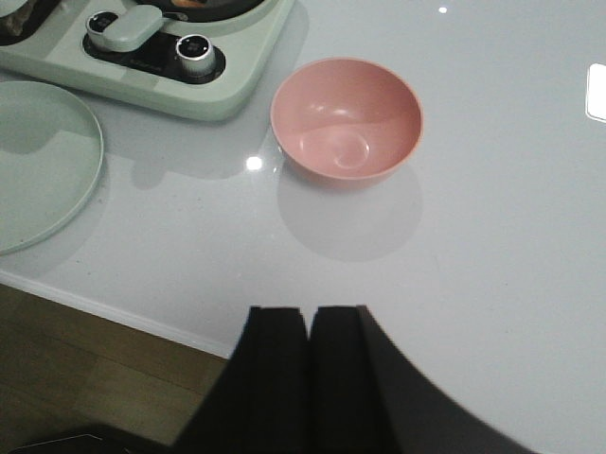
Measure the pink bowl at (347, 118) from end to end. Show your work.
Real span ≈ 13.2 cm
Opposite edges: (272, 122), (421, 122)
Span in the image = 421 - 272 = 149 px
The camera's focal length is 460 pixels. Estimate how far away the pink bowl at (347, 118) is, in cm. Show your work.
Depth = focal length * real span / span in the image = 460 * 13.2 / 149 = 40.8 cm
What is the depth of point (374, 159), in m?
0.428
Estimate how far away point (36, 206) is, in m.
0.413
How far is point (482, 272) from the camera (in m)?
0.407
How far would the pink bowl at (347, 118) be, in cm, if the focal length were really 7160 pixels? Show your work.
Depth = focal length * real span / span in the image = 7160 * 13.2 / 149 = 634.3 cm
